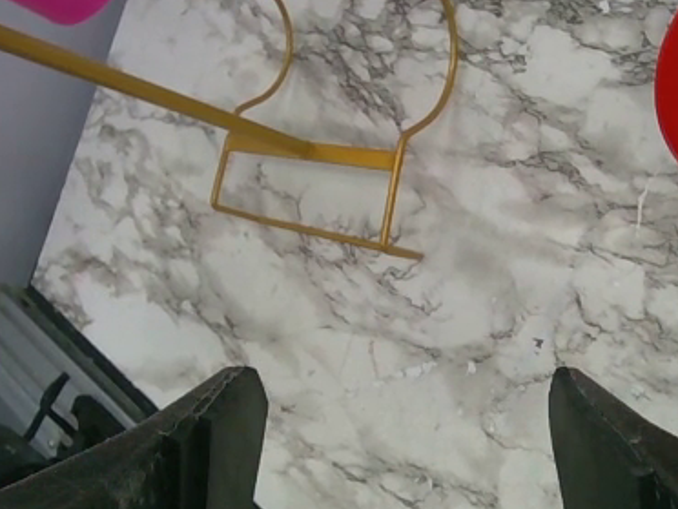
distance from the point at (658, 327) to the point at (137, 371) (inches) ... 17.4
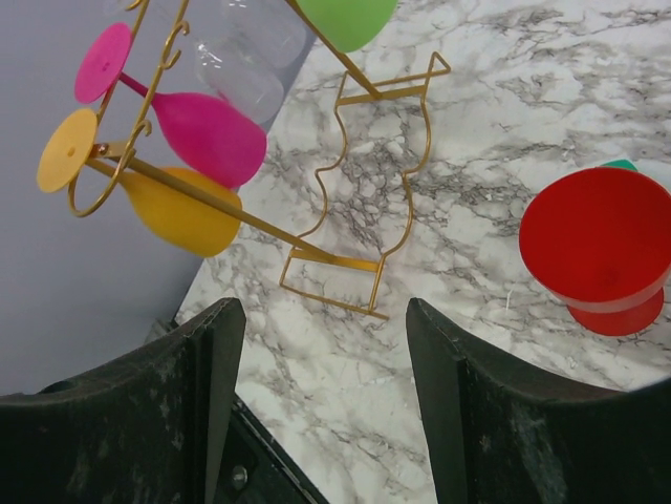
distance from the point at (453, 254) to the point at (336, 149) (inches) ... 10.8
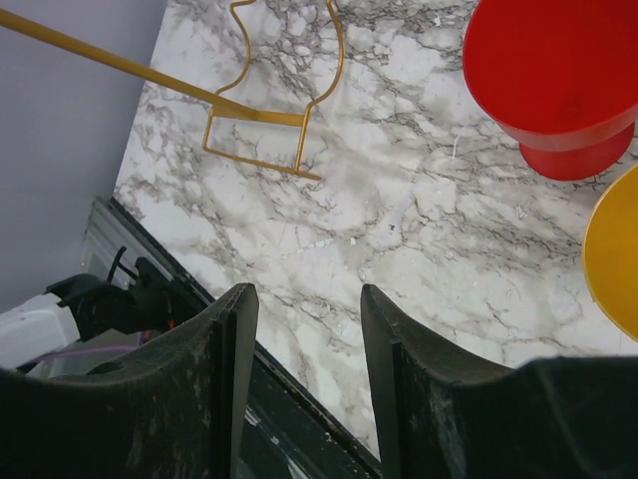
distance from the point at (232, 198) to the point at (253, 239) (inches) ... 2.6
